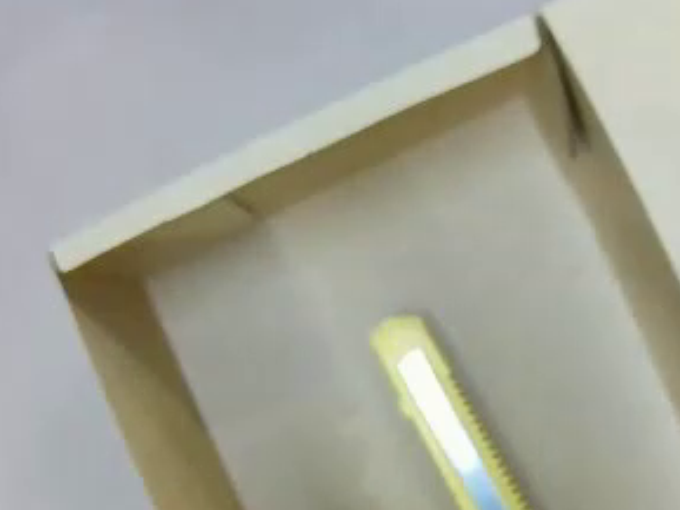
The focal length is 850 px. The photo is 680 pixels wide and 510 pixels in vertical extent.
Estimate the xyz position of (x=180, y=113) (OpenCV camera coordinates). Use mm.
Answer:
(-58, -51, 304)

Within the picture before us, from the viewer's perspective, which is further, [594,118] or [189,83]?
[189,83]

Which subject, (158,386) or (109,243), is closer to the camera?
(109,243)

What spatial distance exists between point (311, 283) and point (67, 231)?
9.3 centimetres

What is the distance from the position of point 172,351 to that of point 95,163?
75 mm

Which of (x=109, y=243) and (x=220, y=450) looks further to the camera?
(x=220, y=450)

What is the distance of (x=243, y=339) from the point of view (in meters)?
0.298

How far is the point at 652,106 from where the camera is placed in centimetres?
20.7

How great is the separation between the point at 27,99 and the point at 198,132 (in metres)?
0.070

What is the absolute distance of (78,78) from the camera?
0.308 meters

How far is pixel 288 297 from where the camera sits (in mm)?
298

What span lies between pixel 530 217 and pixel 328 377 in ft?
0.294

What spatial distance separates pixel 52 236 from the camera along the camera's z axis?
0.307m

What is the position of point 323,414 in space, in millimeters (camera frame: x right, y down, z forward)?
(-6, 56, 296)

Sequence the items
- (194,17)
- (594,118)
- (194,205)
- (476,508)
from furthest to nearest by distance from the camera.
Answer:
1. (194,17)
2. (476,508)
3. (194,205)
4. (594,118)

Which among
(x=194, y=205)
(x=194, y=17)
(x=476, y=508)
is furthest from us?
(x=194, y=17)

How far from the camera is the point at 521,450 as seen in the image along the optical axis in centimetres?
29.2

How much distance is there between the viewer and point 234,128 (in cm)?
30.3

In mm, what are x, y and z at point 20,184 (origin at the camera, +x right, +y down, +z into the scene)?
(-120, -27, 308)

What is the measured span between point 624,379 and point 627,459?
0.029m

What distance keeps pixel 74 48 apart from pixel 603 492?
25.4 centimetres

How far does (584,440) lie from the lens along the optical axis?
29.0 centimetres

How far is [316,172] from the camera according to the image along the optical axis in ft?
0.869
